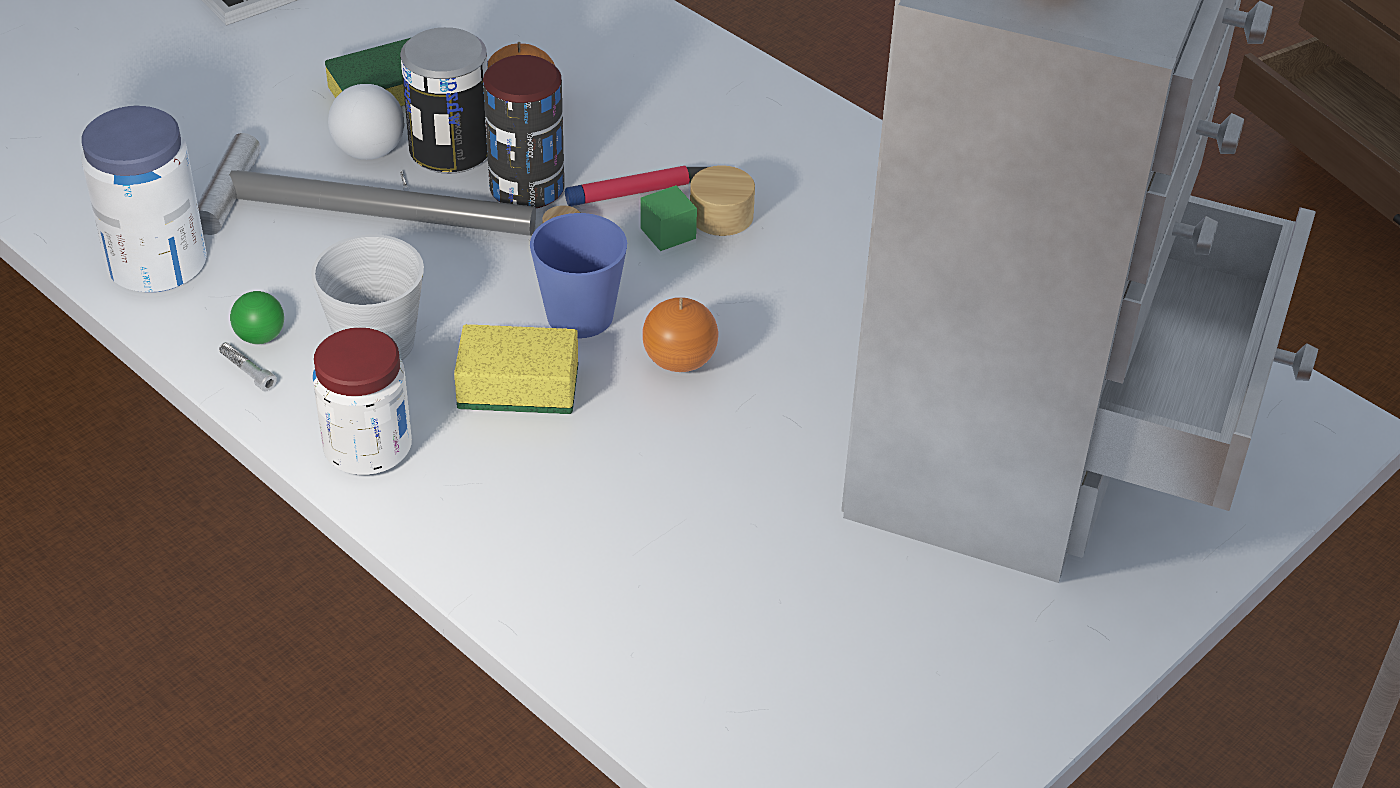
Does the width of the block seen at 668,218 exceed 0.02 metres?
yes
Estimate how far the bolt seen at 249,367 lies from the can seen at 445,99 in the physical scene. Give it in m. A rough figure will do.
0.3 metres
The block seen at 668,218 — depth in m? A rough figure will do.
1.8 metres
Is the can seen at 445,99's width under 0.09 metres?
yes
